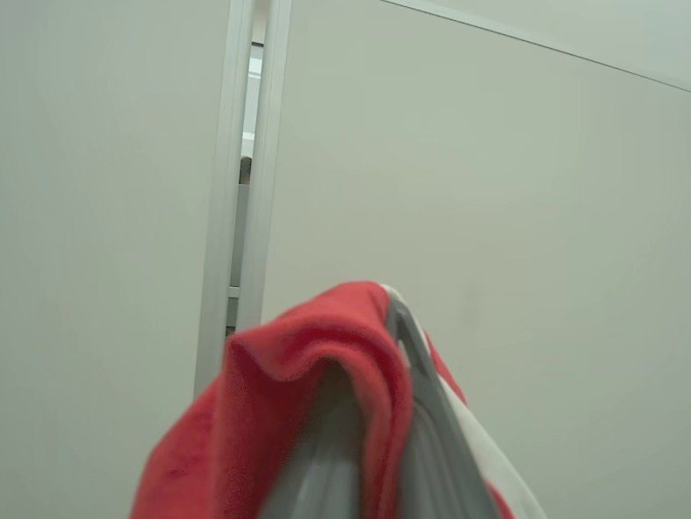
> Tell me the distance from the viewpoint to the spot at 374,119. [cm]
70.0 cm
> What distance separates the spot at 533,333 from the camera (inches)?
28.9 in
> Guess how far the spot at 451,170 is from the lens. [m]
0.723 m
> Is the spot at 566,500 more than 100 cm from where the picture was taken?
no
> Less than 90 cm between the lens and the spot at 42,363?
yes
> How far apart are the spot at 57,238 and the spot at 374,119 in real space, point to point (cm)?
49.1 cm
